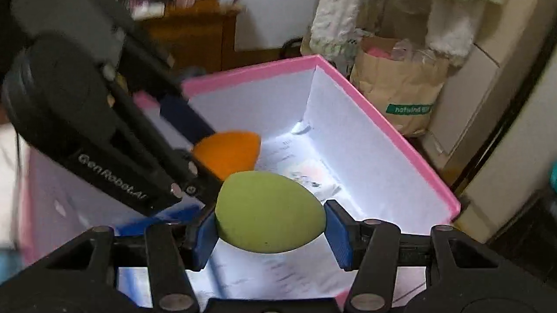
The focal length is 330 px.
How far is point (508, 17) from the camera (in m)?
0.782
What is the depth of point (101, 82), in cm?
11.7
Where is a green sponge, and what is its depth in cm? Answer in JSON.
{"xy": [264, 212], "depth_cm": 13.1}
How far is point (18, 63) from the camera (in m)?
0.082
